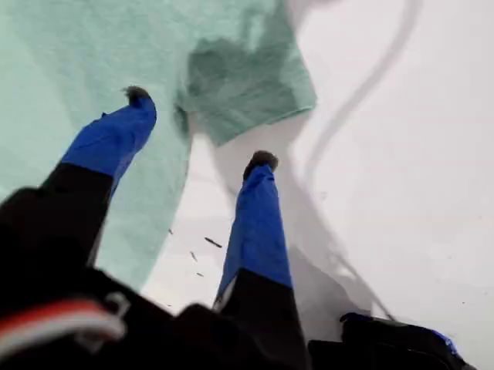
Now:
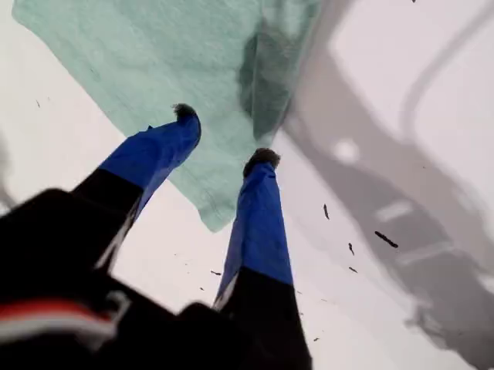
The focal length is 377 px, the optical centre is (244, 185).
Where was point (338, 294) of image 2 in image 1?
[187, 289]
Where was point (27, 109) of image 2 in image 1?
out of view
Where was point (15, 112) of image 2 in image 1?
out of view
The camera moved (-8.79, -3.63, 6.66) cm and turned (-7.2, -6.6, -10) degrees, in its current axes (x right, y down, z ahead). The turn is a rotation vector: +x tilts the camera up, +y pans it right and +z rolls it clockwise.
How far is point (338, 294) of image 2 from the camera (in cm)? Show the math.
Same point in image 1: (187, 289)
Lens distortion: small
With the camera's turn undone = (187, 289) rotated by (7.2, 6.6, 10) degrees = (219, 231)
Shift in x = 219 − 338 = -119 px
Pixels from centre = 219 − 244 = -25 px
Depth = (focal length × move right − pixels from centre × move ahead) / shift = (377 × (-8.79) − (-25) × 6.66) / (-119) = (-3313.83 − (-166.5)) / (-119) = -3147.33 / (-119) = 26.4 cm
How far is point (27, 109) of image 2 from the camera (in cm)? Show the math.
Same point in image 1: out of view, so can't triangulate
Estimated depth ≈ 38.6 cm
